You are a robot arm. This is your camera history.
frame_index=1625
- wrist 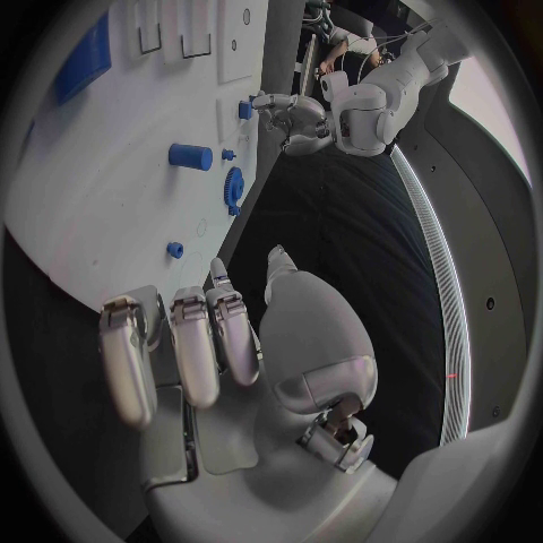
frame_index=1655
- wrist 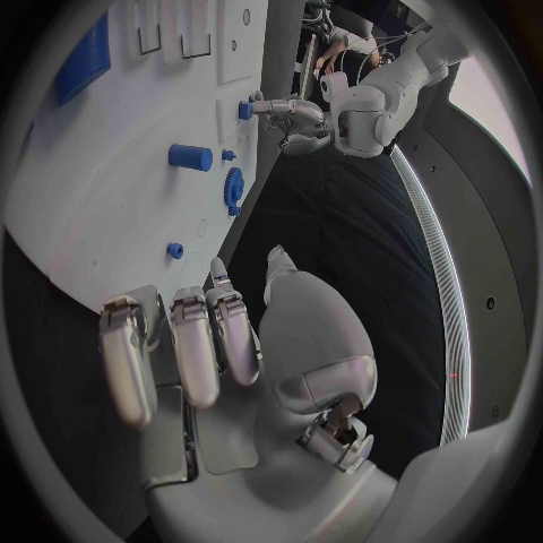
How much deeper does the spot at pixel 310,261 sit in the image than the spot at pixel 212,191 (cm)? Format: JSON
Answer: {"answer_cm": 59.7}
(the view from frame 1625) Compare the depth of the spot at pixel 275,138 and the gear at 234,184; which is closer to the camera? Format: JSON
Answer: {"answer": "gear at 234,184"}
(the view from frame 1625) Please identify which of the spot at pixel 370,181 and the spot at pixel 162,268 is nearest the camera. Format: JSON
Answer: {"answer": "spot at pixel 162,268"}
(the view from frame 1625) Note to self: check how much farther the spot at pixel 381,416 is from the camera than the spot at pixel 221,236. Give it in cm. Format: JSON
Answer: {"answer_cm": 21.1}
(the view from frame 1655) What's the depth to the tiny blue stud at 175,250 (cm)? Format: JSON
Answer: {"answer_cm": 13.3}
